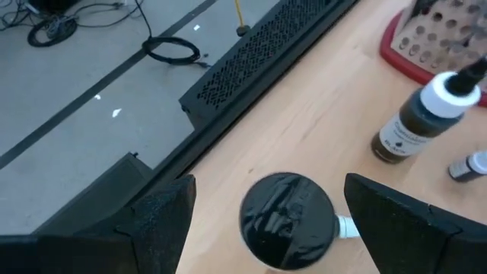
how much do we translate the arm in the plane at right angles to the fingers to target the dark bottle at [426, 114]
Answer: right by 11.4 centimetres / up by 1.4 centimetres
how much do we translate the arm in the plane at right angles to the fingers to target the small black-capped bottle at [288, 221]
Answer: right by 0.9 centimetres / down by 1.8 centimetres
Quick check: fingertips to the dark bottle at [426, 114], along the approach axis, how far?
Answer: 6.8 centimetres
Tell me how far into the scene the small black-capped bottle at [288, 221] sits, measured from the camera.
Answer: 11.2 centimetres
